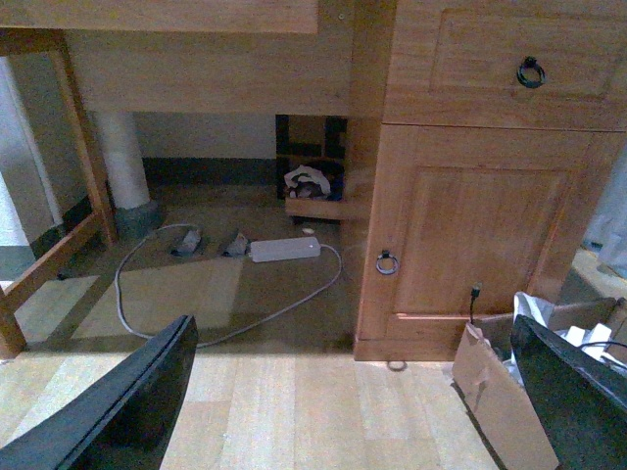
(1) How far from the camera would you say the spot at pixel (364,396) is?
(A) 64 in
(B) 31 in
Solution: B
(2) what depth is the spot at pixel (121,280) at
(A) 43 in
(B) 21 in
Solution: A
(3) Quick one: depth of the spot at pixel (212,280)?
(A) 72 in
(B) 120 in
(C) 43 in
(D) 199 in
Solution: C
